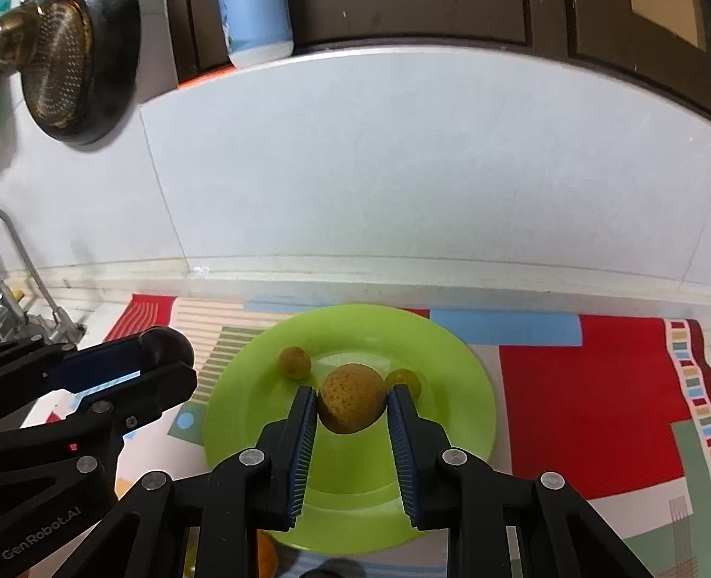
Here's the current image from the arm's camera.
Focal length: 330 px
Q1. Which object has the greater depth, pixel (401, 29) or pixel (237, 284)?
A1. pixel (237, 284)

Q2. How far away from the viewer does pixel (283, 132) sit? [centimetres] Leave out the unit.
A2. 25.2

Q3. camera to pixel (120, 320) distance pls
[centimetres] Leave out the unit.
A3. 34.9

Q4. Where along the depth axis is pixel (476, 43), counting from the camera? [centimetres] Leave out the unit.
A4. 22.8

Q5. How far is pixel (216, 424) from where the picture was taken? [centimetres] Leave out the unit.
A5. 22.4

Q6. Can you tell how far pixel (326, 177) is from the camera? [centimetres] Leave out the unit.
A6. 27.2

